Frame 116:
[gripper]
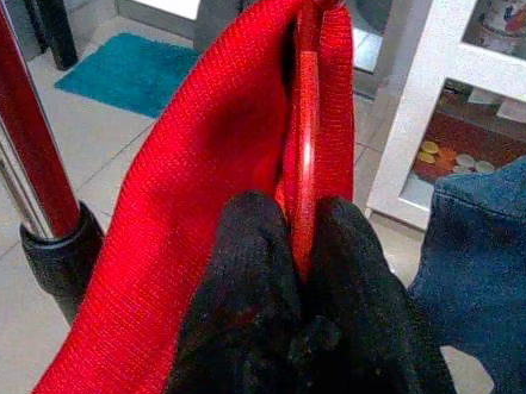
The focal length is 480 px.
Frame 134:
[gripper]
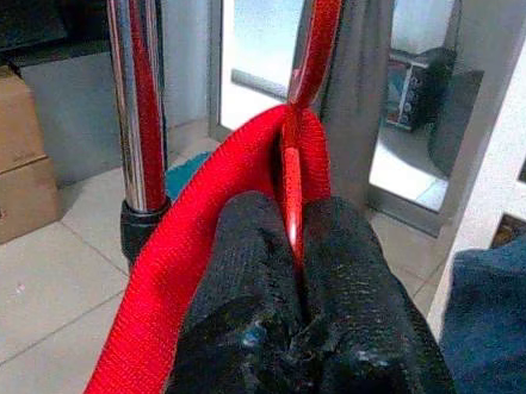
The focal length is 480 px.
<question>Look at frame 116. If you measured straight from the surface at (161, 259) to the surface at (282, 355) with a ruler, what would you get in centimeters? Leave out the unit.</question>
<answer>5</answer>
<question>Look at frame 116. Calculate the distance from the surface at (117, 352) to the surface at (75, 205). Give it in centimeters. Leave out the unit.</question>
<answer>8</answer>
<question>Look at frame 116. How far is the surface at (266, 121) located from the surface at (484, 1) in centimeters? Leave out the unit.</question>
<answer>75</answer>
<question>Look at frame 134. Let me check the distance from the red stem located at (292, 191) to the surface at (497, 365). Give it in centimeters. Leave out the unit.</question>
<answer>27</answer>
